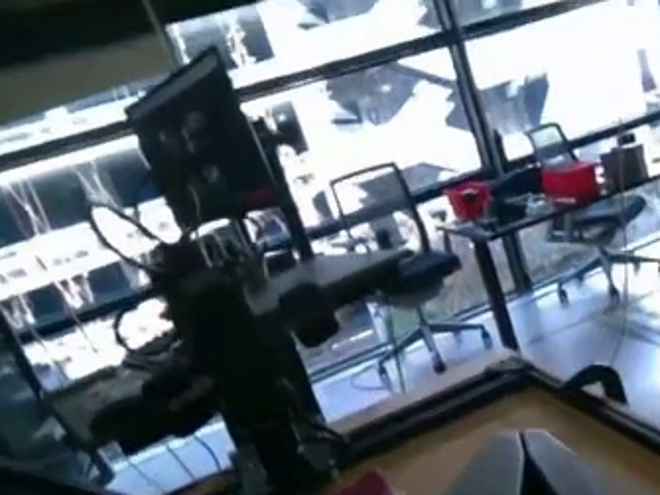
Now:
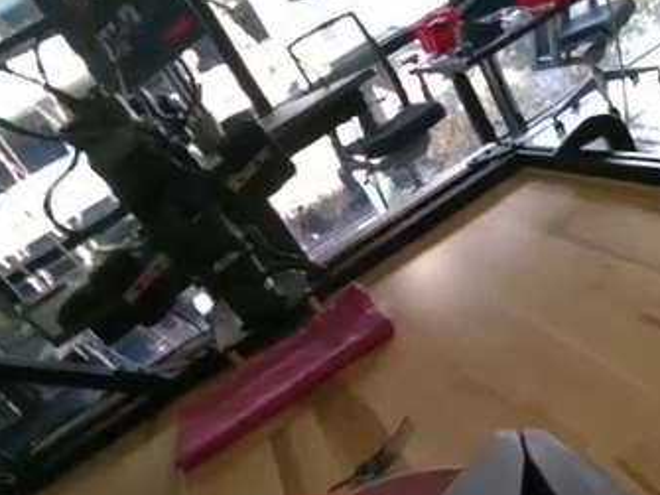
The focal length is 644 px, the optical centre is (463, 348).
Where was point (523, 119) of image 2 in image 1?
[530, 280]
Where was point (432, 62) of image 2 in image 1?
[459, 225]
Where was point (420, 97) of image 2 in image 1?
[441, 247]
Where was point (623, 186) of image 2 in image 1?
[611, 434]
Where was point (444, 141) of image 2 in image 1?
[455, 290]
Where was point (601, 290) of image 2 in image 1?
out of view
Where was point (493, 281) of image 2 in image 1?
out of view
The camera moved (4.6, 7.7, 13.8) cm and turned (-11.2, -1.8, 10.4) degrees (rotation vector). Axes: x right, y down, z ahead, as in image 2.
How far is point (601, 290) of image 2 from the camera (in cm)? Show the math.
In image 1: out of view, so can't triangulate
Depth ~ 49.1 cm
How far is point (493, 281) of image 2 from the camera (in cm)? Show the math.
In image 1: out of view, so can't triangulate
Depth ~ 59.4 cm
